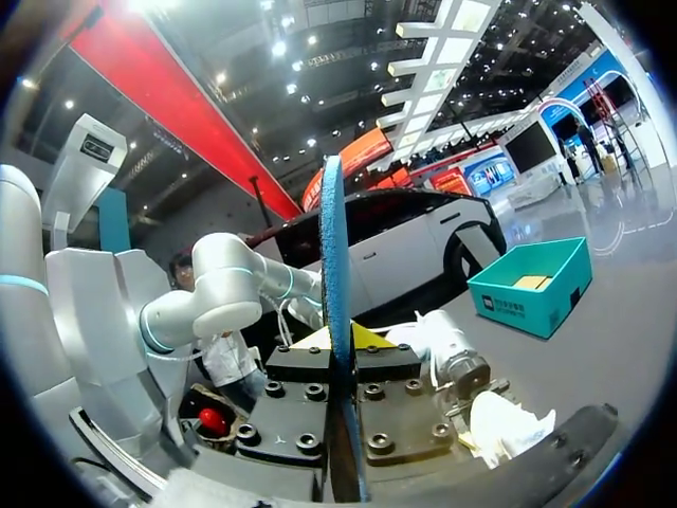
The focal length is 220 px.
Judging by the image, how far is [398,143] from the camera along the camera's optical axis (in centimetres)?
759.3

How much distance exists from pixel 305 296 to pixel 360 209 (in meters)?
2.208

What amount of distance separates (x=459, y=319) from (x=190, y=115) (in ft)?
20.223

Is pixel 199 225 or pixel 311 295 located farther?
pixel 199 225

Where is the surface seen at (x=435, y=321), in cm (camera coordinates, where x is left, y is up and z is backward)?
(-22.9, -19.2, -50.4)

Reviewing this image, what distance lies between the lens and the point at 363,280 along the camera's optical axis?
2.639m

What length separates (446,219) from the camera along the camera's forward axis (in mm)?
2687

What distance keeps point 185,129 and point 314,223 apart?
14.770 ft

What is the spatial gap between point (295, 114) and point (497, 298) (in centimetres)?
684.7

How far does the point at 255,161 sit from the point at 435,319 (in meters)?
6.945

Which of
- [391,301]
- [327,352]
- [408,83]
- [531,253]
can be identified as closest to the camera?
[327,352]

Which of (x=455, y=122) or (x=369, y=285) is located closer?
(x=369, y=285)

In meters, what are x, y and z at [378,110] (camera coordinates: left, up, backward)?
(-1.202, 4.621, -6.750)

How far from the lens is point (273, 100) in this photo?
16.467 ft

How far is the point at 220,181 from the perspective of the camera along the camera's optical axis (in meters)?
6.474

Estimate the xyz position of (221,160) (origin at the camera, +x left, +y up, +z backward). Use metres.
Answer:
(3.468, 2.381, -5.411)

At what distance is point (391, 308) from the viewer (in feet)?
8.640

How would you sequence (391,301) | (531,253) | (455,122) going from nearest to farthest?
(531,253)
(391,301)
(455,122)

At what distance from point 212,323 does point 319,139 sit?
7711 millimetres

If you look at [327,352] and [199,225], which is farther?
[199,225]

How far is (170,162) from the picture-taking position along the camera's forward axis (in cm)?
472.8

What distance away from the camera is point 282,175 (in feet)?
25.114

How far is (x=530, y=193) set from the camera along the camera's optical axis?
422.1 cm
